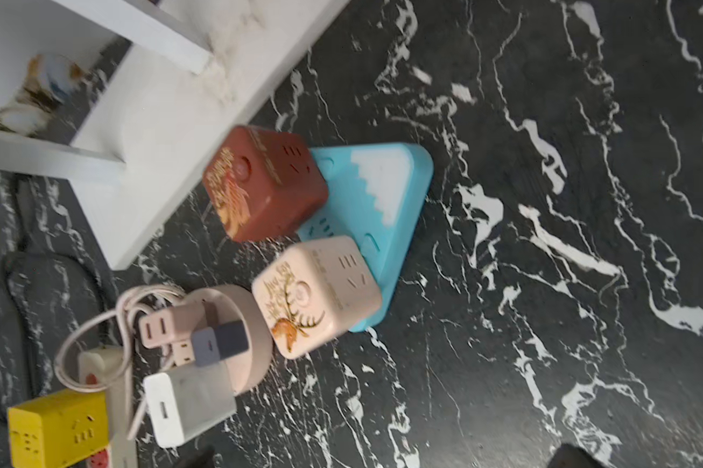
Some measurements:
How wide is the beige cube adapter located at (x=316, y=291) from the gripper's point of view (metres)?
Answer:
0.075m wide.
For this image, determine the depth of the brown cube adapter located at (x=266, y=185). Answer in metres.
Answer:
Approximately 0.228m.
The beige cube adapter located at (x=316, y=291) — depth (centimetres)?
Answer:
21.5cm, roughly.
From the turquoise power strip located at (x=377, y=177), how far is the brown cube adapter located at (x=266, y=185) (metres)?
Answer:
About 0.073m, straight-line.
